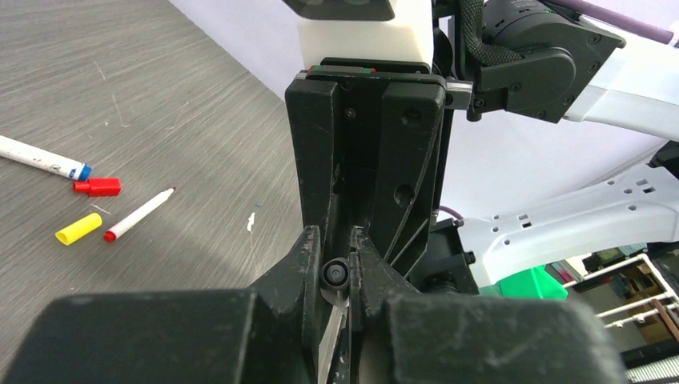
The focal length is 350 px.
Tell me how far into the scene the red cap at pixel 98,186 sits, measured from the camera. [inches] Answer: ~11.6 inches.
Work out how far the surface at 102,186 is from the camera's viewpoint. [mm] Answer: ~296 millimetres.
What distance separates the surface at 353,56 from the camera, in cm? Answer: ~14.9 centimetres.
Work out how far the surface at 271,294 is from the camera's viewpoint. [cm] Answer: ~7.6 centimetres.
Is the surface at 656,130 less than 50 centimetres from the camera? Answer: Yes.
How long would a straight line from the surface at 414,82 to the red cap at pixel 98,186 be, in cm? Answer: ~28.7 centimetres.
